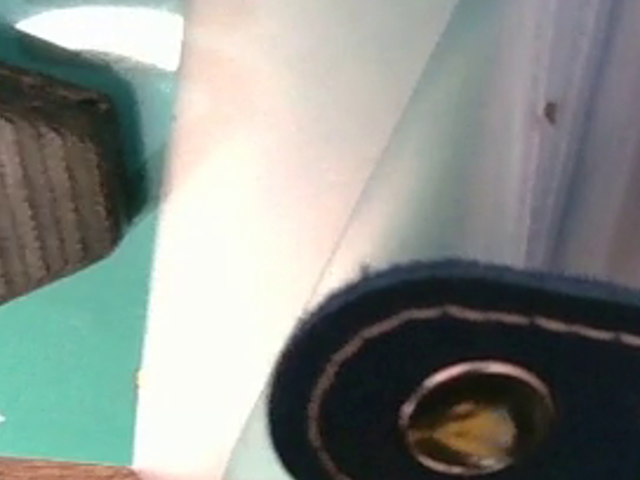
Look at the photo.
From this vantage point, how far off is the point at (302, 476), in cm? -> Close to 5.6 centimetres.
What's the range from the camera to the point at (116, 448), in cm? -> The point at (116, 448) sits about 10.9 centimetres away.
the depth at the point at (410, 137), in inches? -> 3.0 inches or so.
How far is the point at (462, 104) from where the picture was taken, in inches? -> The camera is 2.9 inches from the point at (462, 104).
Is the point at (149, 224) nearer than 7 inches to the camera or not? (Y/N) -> Y.
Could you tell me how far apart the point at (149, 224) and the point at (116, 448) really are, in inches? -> Straight line: 1.3 inches.
